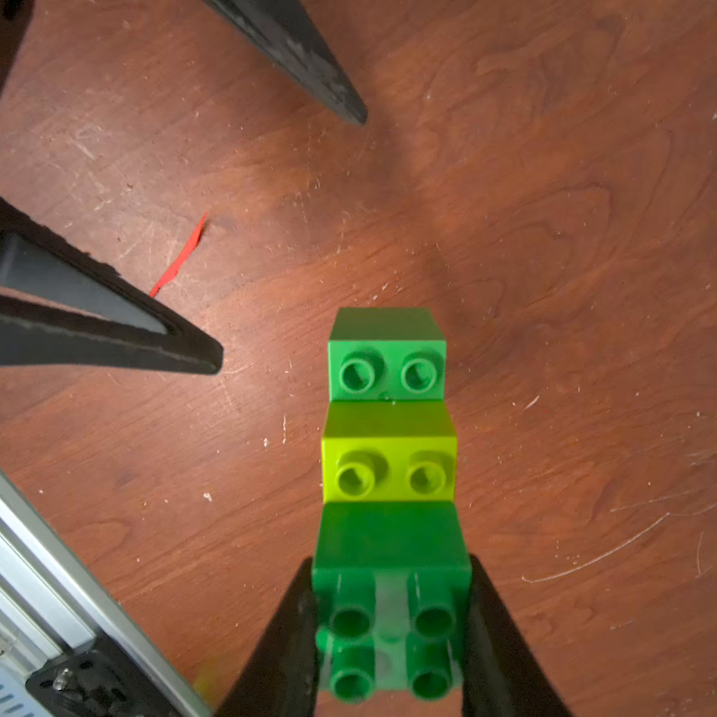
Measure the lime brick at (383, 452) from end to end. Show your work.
True size ~ 3.2 cm
Edge pixels: (321, 452), (456, 452)
Size in the image = 456 - 321 = 135 px
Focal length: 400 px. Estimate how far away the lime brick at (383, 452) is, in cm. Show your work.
Distance from the camera = focal length * true size / size in the image = 400 * 3.2 / 135 = 9.5 cm
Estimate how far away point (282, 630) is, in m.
0.072
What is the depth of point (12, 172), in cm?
20.3
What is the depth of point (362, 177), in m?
0.213
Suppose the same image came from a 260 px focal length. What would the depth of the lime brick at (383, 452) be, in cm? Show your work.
Distance from the camera = focal length * true size / size in the image = 260 * 3.2 / 135 = 6.2 cm
